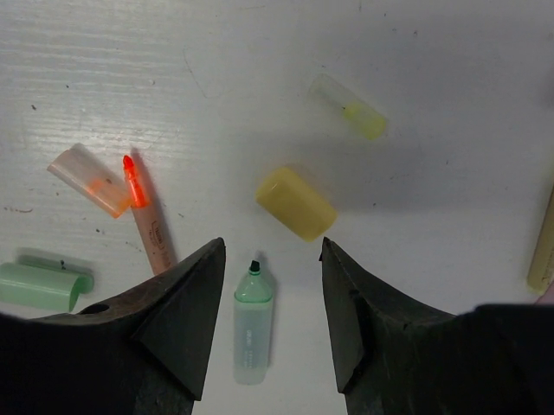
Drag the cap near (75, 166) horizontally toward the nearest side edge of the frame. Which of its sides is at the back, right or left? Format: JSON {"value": "right"}
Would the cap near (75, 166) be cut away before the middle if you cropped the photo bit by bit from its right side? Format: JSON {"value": "no"}
